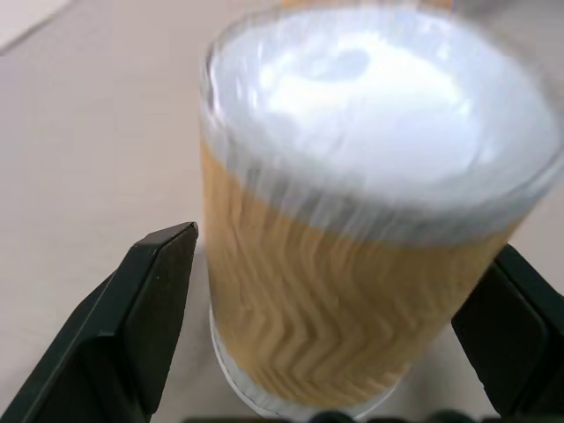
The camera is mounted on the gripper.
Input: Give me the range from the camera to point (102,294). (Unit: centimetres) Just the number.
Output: 6.3
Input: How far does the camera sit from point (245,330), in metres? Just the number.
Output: 0.071
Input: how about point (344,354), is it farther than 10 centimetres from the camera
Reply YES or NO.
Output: NO
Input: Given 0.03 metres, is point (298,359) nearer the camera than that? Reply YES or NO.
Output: NO
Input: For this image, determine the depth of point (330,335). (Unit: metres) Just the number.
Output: 0.061
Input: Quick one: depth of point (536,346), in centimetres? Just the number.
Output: 6.1
